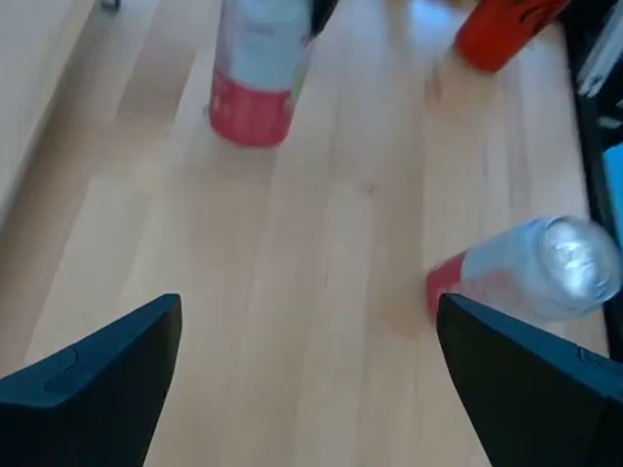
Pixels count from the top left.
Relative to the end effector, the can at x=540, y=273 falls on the right.
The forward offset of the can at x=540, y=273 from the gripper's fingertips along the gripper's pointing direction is 12.6 centimeters.
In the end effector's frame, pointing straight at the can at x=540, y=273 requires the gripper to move down.
